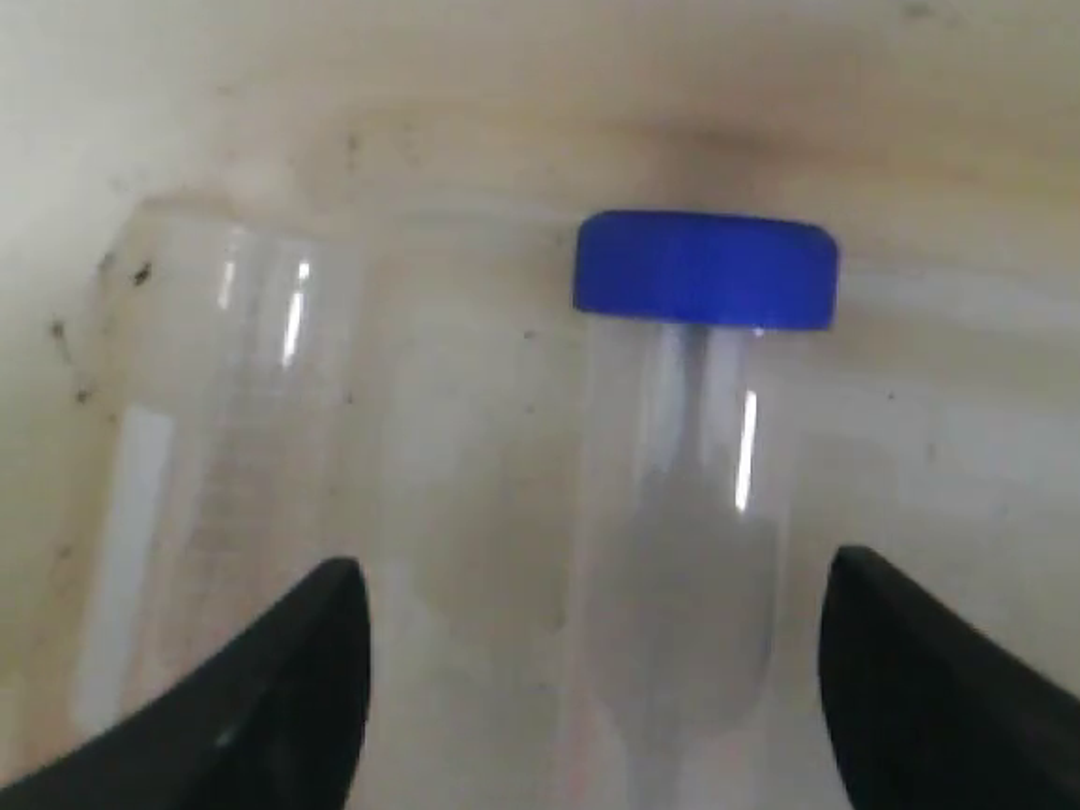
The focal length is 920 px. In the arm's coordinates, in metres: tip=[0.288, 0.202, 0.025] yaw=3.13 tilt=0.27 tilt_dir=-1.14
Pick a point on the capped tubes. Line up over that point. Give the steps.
Capped tubes: pixel (684, 528)
Where the gripper would land: (608, 562)
Error right in the image ~ 0.011 m
Error up in the image ~ 0.006 m
Image right, in the arm's axes = (cos(yaw), sin(yaw)) = (cos(3.13), sin(3.13)) = (-1.000, 0.012)
Image up, in the arm's axes = (-sin(yaw), cos(yaw)) = (-0.012, -1.000)
Move = error right * image right + error up * image up = 0.011 * (-1.000, 0.012) + 0.006 * (-0.012, -1.000) = (-0.011, -0.006) m
Target = tip + move = (0.288, 0.202) + (-0.011, -0.006) = (0.277, 0.196) m
Length of the move = sqrt((-0.011)**2 + (-0.006)**2) = 0.013 m
Already lined up (within 0.02 m)? 0.013 < 0.02, so yes
